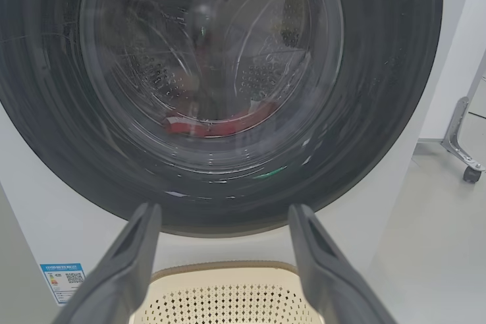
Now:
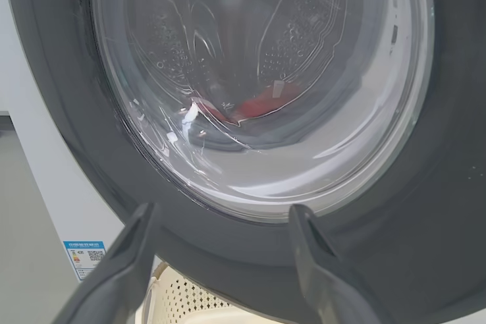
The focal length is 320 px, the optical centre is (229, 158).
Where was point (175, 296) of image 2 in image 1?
[155, 317]
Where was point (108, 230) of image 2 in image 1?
[87, 251]
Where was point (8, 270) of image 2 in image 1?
out of view
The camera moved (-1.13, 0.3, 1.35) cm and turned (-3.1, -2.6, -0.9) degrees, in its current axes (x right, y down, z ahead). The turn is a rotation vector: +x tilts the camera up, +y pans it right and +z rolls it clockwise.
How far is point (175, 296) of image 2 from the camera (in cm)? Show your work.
In image 1: (155, 317)
Lens distortion: small
Corrected for the turn = (155, 317) rotated by (3.1, 2.6, 0.9) degrees = (170, 294)
Disparity in x = 170 − 175 = -5 px, too small to triangulate
Depth by eye ≈ 47.3 cm
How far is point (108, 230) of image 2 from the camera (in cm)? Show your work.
In image 1: (87, 251)
Lens distortion: small
Corrected for the turn = (87, 251) rotated by (3.1, 2.6, 0.9) degrees = (105, 229)
Disparity in x = 105 − 108 = -3 px, too small to triangulate
Depth by eye ≈ 46.3 cm
